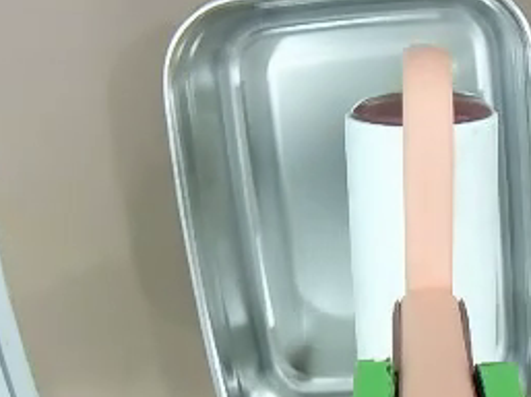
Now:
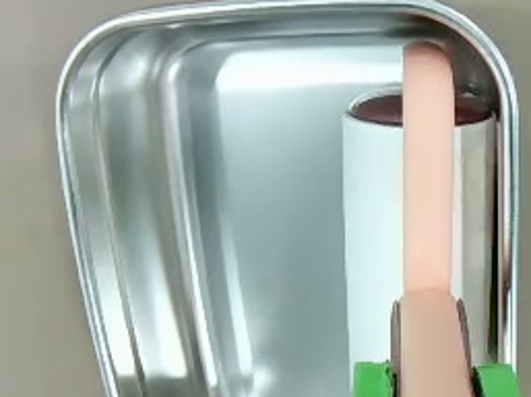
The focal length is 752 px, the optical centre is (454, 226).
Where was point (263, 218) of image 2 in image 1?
[312, 173]
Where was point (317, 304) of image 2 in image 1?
hidden
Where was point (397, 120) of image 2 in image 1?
moved
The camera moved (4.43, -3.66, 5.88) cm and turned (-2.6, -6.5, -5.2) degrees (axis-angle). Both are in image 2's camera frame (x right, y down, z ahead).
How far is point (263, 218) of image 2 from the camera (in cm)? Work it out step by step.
In image 1: (312, 173)
Lens distortion: small
Without the rotation = (312, 173) rotated by (2.6, 6.5, 5.2) degrees = (405, 131)
Parallax in x = 405 - 263 = 142 px
Pixels from centre = 405 - 454 = -49 px
Depth = (focal length * move right - pixels from centre * move ahead) / parallax = (752 * 4.43 - (-49) * 5.88) / 142 = (3331.36 - (-288.12)) / 142 = 3619.48 / 142 = 25.5 cm
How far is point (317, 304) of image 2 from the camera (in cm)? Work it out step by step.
In image 1: hidden, so can't triangulate
Depth: about 26.1 cm
